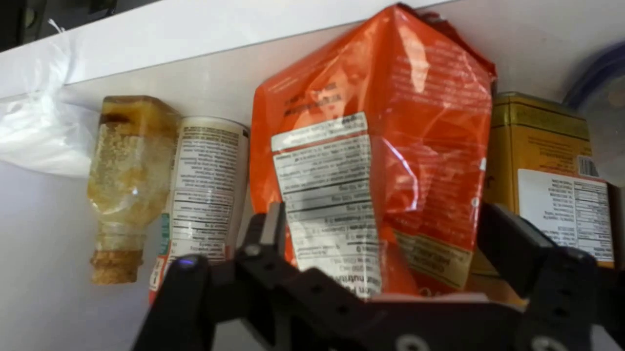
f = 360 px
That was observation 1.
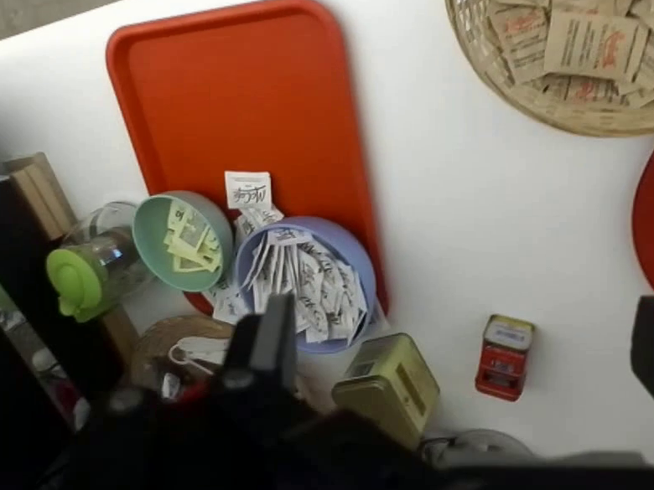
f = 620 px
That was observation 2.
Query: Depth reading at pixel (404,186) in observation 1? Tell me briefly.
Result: 155mm or so.
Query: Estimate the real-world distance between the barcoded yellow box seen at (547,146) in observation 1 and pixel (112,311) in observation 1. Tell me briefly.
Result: About 380mm apart.
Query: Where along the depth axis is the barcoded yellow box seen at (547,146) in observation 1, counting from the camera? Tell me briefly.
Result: The depth is 188mm.
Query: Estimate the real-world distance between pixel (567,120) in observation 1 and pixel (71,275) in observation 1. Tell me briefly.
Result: roughly 387mm
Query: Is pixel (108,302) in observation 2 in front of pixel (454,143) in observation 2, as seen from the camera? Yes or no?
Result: No
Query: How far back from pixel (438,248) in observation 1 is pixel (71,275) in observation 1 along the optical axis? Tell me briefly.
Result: 157mm behind.
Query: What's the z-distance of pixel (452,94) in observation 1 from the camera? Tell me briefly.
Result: Pixel (452,94) in observation 1 sits about 149mm away.
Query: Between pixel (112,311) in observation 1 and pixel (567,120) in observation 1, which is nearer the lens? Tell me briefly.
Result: I'd say pixel (567,120) in observation 1.
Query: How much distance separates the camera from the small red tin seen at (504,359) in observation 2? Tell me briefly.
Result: It's 575mm away.
